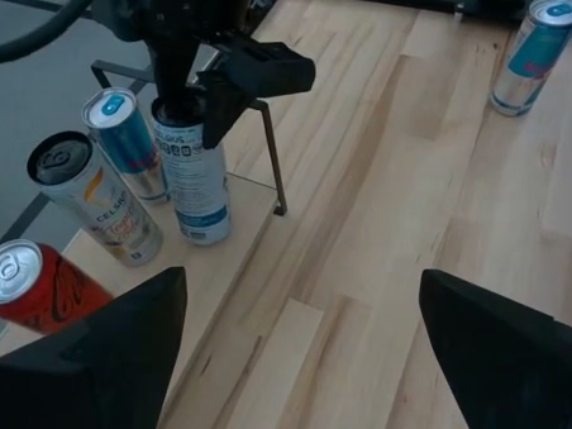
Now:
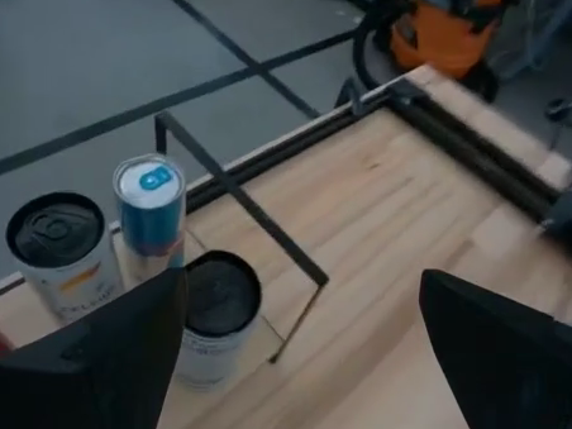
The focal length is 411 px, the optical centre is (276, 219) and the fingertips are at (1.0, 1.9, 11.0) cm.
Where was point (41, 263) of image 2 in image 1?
[59, 181]
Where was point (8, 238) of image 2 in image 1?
[31, 176]
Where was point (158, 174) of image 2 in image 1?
[113, 101]
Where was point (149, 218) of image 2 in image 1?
[124, 133]
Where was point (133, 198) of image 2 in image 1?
[103, 124]
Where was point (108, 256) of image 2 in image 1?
[105, 163]
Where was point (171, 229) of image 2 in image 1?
[147, 138]
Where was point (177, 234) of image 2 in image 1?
[154, 139]
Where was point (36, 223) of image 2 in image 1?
[45, 161]
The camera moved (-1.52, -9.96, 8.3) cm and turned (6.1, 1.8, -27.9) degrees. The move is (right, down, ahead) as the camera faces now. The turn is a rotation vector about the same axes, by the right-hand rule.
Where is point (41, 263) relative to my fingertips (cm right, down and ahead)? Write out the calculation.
Match in image 1: (59, 181)
Lens distortion: small
Corrected for the turn = (59, 181) rotated by (-6.1, -1.8, 27.9) degrees = (79, 123)
Shift in y = 123 - 263 = -140 px
Pixels from centre = 123 - 219 = -96 px
Depth = (focal length · move down - pixels from centre · move ahead) / shift = (411 · (-9.96) - (-96) · 8.3) / (-140) = (-4093.56 - (-796.8)) / (-140) = -3296.76 / (-140) = 23.5 cm
Right of the camera ≈ -13.6 cm
Down from the camera ≈ 2.5 cm
From the fingertips = (right, down, depth) - fingertips = (-13.6, 2.5, 23.5) - (1.0, 1.9, 11.0) = (-14.6, 0.6, 12.5) cm
Between the fingers? no
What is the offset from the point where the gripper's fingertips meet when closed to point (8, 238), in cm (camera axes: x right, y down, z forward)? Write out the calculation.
Match in image 1: (31, 176)
Lens distortion: small
Corrected for the turn = (31, 176) rotated by (-6.1, -1.8, 27.9) degrees = (57, 106)
Shift in y = 106 - 238 = -132 px
Pixels from centre = 106 - 219 = -113 px
Depth = (focal length · move down - pixels from centre · move ahead) / shift = (411 · (-9.96) - (-113) · 8.3) / (-132) = (-4093.56 - (-937.9)) / (-132) = -3155.66 / (-132) = 23.9 cm
Right of the camera ≈ -15.8 cm
Down from the camera ≈ 1.1 cm
From the fingertips = (right, down, depth) - fingertips = (-15.8, 1.1, 23.9) - (1.0, 1.9, 11.0) = (-16.8, -0.8, 12.9) cm
Between the fingers? no
